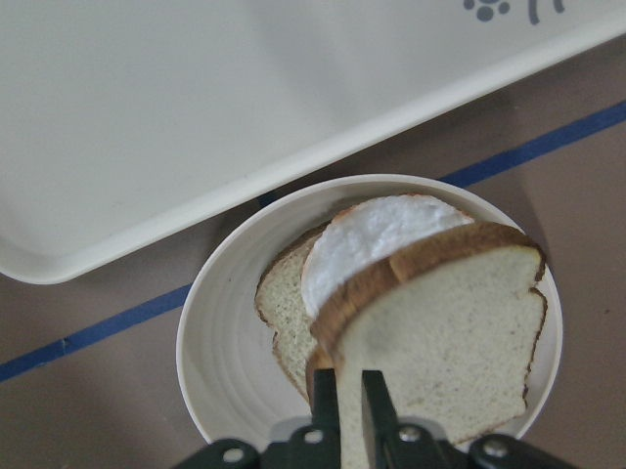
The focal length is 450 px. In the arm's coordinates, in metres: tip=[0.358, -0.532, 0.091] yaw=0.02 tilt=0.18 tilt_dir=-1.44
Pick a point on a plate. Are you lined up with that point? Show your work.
Plate: pixel (238, 393)
Spot straight below the gripper: (344, 365)
Offset right in the picture ≈ -0.055 m
Offset up in the picture ≈ -0.055 m
Picture right, in the arm's axes = (cos(yaw), sin(yaw)) = (cos(0.02), sin(0.02)) = (1.000, 0.020)
Picture up, in the arm's axes = (-sin(yaw), cos(yaw)) = (-0.020, 1.000)
Move = offset right × picture right + offset up × picture up = -0.055 × (1.000, 0.020) + (-0.055) × (-0.020, 1.000) = (-0.054, -0.056) m
Goal = tip + move = (0.358, -0.532) + (-0.054, -0.056) = (0.304, -0.588) m
Length of the move = √((-0.054)² + (-0.056)²) = 0.078 m
Lined up (within 0.02 m)? 0.078 ≥ 0.02, so no
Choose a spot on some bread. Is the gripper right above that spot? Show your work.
Bread: pixel (444, 317)
Spot straight below the gripper: (344, 365)
Offset right in the picture ≈ 0.042 m
Offset up in the picture ≈ 0.015 m
Picture right, in the arm's axes = (cos(yaw), sin(yaw)) = (cos(0.02), sin(0.02)) = (1.000, 0.020)
Picture up, in the arm's axes = (-sin(yaw), cos(yaw)) = (-0.020, 1.000)
Move = offset right × picture right + offset up × picture up = 0.042 × (1.000, 0.020) + 0.015 × (-0.020, 1.000) = (0.042, 0.016) m
Goal = tip + move = (0.358, -0.532) + (0.042, 0.016) = (0.400, -0.516) m
Length of the move = √(0.042² + 0.016²) = 0.045 m
Lined up (within 0.02 m)? 0.045 ≥ 0.02, so no
